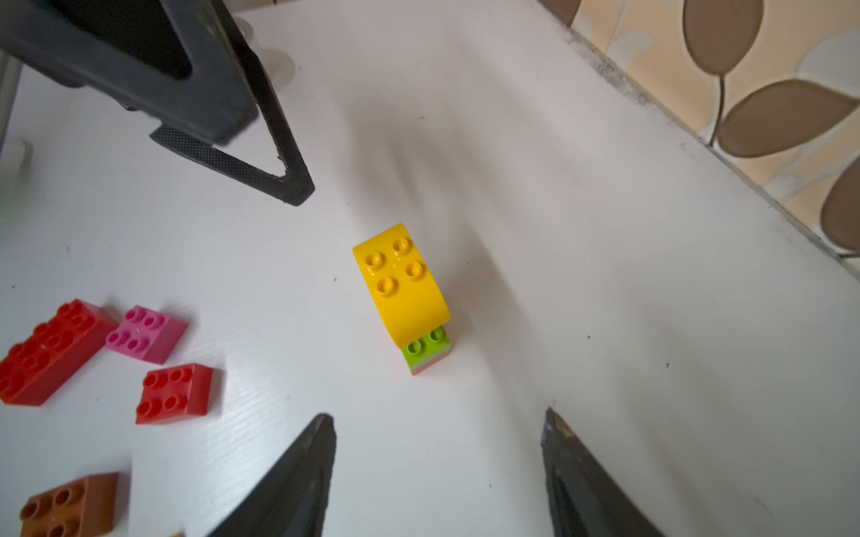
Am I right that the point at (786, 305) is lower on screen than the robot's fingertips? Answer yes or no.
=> No
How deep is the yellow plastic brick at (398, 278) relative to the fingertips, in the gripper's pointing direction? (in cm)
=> 8 cm
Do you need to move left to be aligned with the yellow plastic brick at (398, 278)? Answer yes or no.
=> Yes
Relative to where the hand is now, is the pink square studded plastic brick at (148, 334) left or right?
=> Left
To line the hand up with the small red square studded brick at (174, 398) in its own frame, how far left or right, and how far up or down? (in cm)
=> Left 18 cm / down 8 cm
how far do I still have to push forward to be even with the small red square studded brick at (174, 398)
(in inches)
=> 3 in
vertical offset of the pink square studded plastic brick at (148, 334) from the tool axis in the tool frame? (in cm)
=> Down 5 cm
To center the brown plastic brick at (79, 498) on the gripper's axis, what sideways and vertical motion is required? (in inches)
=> Left 8 in / down 4 in
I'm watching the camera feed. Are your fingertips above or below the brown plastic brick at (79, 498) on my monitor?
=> Above
